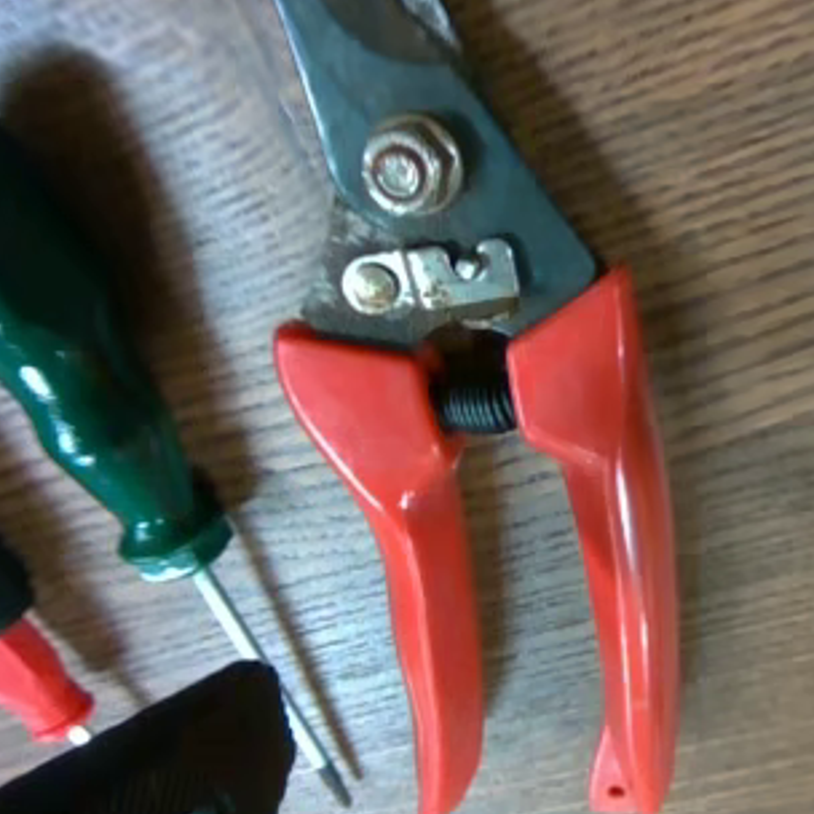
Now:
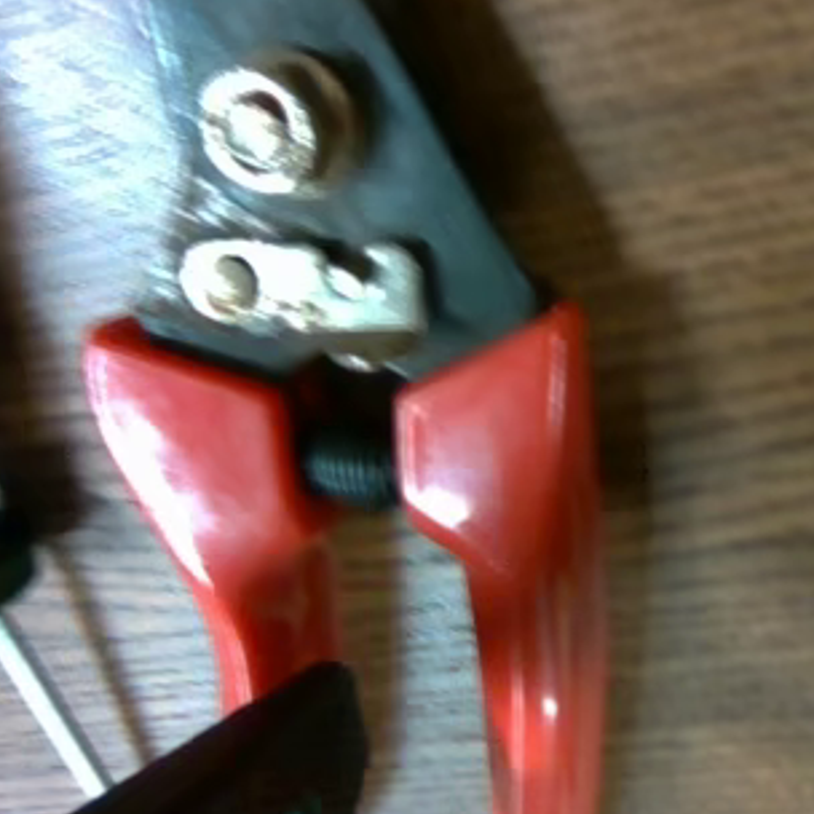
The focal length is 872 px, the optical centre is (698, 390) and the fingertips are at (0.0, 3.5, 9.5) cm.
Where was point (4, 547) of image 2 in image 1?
[208, 513]
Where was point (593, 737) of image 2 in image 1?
[671, 598]
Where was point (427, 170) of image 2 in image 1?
[512, 184]
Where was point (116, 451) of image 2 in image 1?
[304, 417]
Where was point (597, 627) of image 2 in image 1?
[664, 508]
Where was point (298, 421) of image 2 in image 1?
[430, 381]
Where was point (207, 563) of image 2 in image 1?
[379, 492]
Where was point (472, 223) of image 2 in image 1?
[547, 217]
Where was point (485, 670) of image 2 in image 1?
[589, 549]
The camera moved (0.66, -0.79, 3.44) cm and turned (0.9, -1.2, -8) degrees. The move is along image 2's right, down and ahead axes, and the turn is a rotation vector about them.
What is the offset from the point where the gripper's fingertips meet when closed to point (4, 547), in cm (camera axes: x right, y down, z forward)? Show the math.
Match in image 1: (208, 513)
Lens distortion: small
Without the rotation = (208, 513) rotated by (-0.9, 1.2, 8) degrees = (218, 458)
Parallax in x = 218 - 4 = 214 px
Pixels from centre = 218 - 698 = -480 px
Depth = (focal length × move right - pixels from centre × move ahead) / parallax = (872 × 0.66 - (-480) × 3.44) / 214 = (575.52 - (-1651.2)) / 214 = 2226.72 / 214 = 10.4 cm
Right of the camera = (x - centre x) × depth / focal length = (4 - 698) × 10.4 / 872 = -8.3 cm
Down from the camera = (y - centre y) × depth / focal length = (547 - 390) × 10.4 / 872 = 1.9 cm
From the fingertips = (right, down, depth) - fingertips = (-8.3, 1.9, 10.4) - (0.0, 3.5, 9.5) = (-8.3, -1.6, 0.9) cm
Would the fingertips close on that exact spot? no
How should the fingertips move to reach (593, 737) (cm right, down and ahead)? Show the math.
Match in image 1: (671, 598)
Lens distortion: small
Without the rotation = (671, 598) rotated by (-0.9, 1.2, 8) degrees = (659, 608)
Parallax in y = 608 - 737 = -129 px
Pixels from centre = 608 - 390 = 218 px
Depth = (focal length × move down - pixels from centre × move ahead) / parallax = (872 × (-0.79) - 218 × 3.44) / (-129) = (-688.88 - 749.92) / (-129) = -1438.8 / (-129) = 11.2 cm
Right of the camera = (x - centre x) × depth / focal length = (593 - 698) × 11.2 / 872 = -1.3 cm
Down from the camera = (y - centre y) × depth / focal length = (737 - 390) × 11.2 / 872 = 4.5 cm
From the fingertips = (right, down, depth) - fingertips = (-1.3, 4.5, 11.2) - (0.0, 3.5, 9.5) = (-1.3, 1.0, 1.7) cm
Would the fingertips close on that exact spot? maybe
